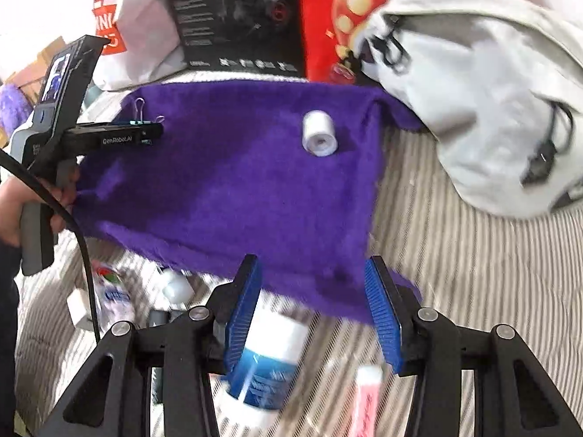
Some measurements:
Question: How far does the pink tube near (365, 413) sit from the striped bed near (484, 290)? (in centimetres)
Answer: 13.0 centimetres

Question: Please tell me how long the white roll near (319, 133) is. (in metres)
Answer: 0.045 metres

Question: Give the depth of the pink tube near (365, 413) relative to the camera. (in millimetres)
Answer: 126 millimetres

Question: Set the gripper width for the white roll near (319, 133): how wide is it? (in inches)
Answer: 1.2 inches

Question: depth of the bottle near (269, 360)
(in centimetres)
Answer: 13.2 centimetres

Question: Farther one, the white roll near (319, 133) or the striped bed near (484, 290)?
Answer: the white roll

